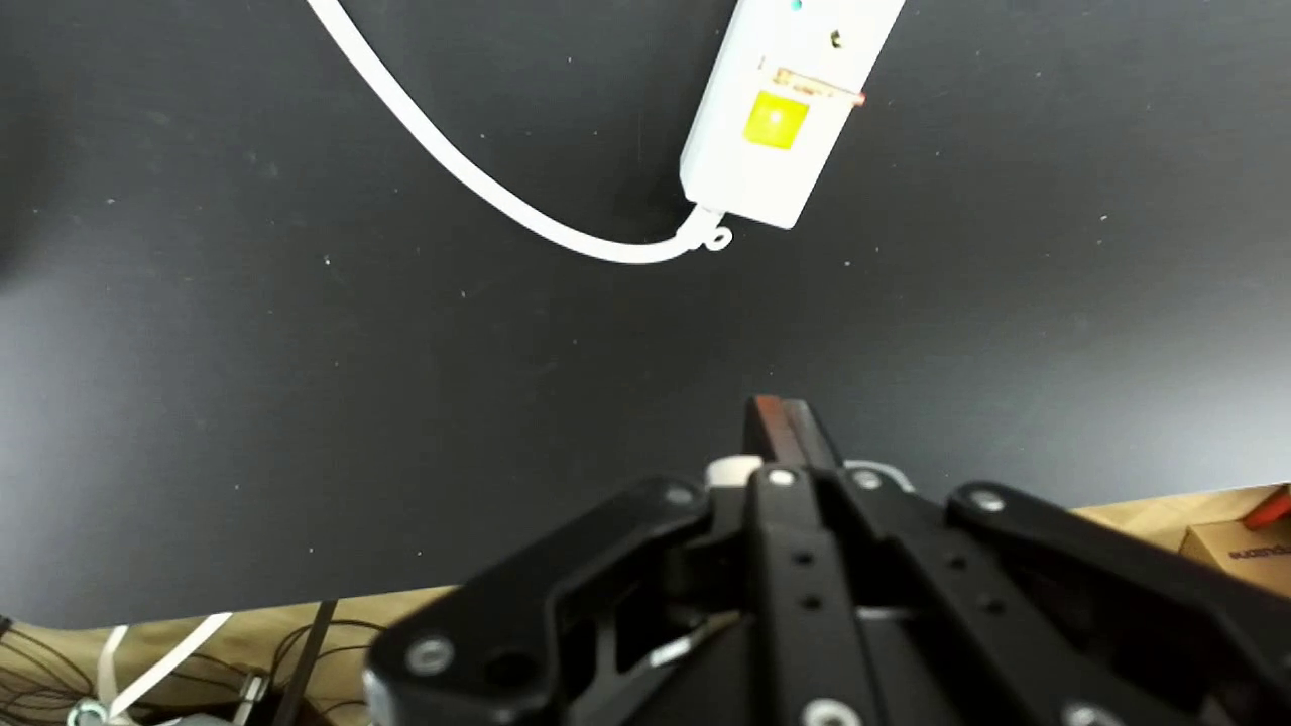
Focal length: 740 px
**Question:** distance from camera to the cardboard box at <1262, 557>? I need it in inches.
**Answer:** The cardboard box at <1262, 557> sits 60.9 inches from the camera.

